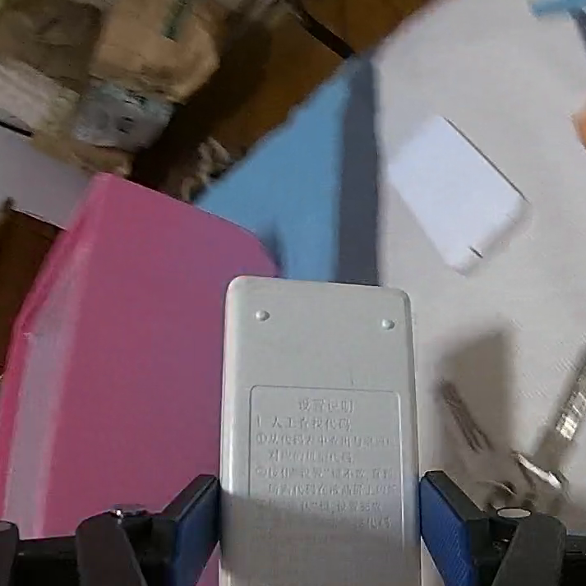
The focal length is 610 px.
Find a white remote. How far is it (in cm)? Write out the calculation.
Location: (318, 422)
Opposite edges: (219, 468), (418, 468)
Apparent span = 418 - 219 = 199 px
Actual span ≈ 4.3 cm
Distance from the camera = focal length × actual span / apparent span = 610 × 4.3 / 199 = 13.2 cm
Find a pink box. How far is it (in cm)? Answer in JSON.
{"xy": [129, 356], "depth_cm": 26.4}
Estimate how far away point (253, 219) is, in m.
0.393
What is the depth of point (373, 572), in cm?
12.5
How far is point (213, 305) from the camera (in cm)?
30.2
